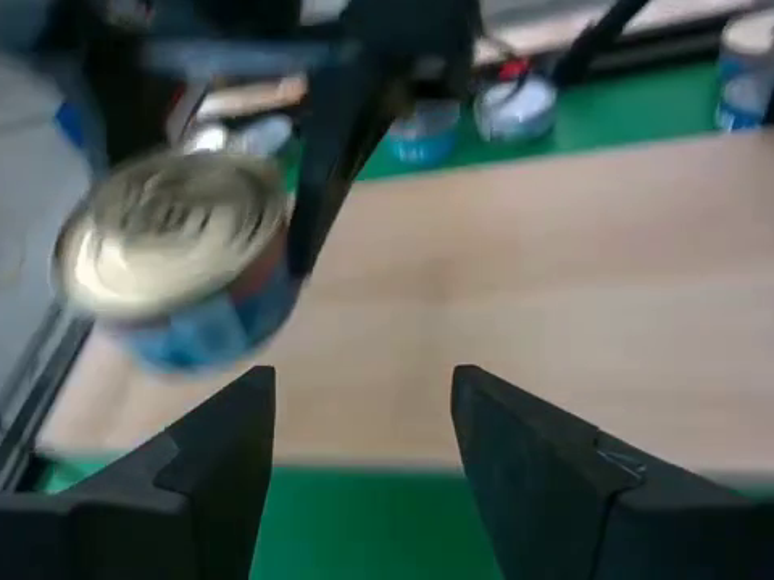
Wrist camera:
**Width of the silver can at (171, 256) please. Measure in centimetres.**
That'd be about 7.8 cm.

**dist the gold lid at (174, 224) to the silver can at (171, 256)? Measure in centimetres.**
It comes to 1.6 cm.

